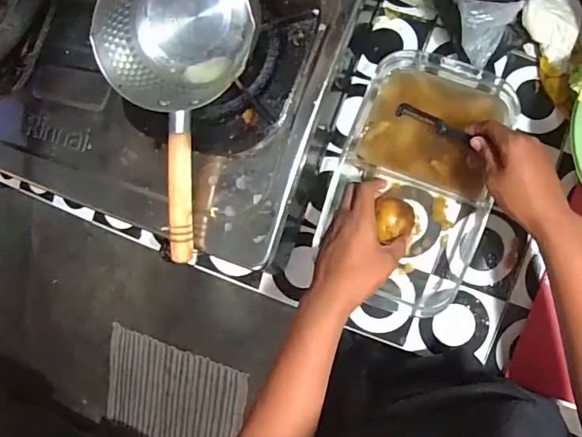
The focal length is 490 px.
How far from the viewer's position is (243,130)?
50.6 cm

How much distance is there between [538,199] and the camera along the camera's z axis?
41.3 cm

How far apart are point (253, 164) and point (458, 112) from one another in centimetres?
25.0

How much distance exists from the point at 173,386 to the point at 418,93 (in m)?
1.363

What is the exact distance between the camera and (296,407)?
1.350ft

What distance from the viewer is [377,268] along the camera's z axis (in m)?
0.472

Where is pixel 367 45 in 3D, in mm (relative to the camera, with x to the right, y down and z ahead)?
(85, -214, 570)

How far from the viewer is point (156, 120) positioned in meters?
0.534

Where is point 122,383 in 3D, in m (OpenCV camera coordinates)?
(-0.636, 0.563, 1.628)

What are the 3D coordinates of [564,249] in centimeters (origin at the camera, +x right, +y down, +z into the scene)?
(24.4, 2.4, 38.9)

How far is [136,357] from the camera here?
1.615m

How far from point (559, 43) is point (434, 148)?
0.670ft

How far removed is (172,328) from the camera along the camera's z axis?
156.4 centimetres

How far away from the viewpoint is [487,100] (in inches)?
21.37

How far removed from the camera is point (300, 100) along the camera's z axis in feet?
1.632
